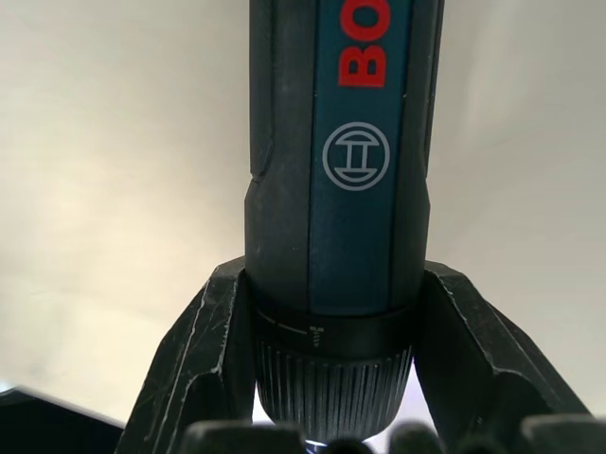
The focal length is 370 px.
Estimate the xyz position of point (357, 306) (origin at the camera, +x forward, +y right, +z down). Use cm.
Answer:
(7.0, 1.1, 1.5)

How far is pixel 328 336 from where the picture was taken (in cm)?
7.1

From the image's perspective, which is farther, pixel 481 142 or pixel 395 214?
pixel 481 142

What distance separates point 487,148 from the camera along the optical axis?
9.0cm

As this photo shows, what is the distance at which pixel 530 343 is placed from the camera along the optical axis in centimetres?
6.2

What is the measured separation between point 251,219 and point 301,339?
0.084ft

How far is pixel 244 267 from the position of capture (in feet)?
0.266

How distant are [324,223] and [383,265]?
0.046 feet

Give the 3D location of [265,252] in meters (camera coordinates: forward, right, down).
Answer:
(0.071, -0.007, 0.005)

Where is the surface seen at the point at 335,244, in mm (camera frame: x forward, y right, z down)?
(67, 6, 3)

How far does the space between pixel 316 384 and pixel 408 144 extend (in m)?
0.051

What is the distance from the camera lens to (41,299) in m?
0.137

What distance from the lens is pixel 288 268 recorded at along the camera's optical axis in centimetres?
6.9

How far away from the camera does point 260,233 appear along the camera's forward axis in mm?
71

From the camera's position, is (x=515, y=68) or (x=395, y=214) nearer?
(x=395, y=214)

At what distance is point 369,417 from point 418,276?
1.32 inches

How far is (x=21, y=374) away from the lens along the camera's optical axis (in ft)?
0.493

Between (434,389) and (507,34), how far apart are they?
0.268 feet

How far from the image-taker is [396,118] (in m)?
0.063

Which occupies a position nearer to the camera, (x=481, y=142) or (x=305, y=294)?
(x=305, y=294)

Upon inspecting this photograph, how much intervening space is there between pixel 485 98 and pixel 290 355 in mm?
76
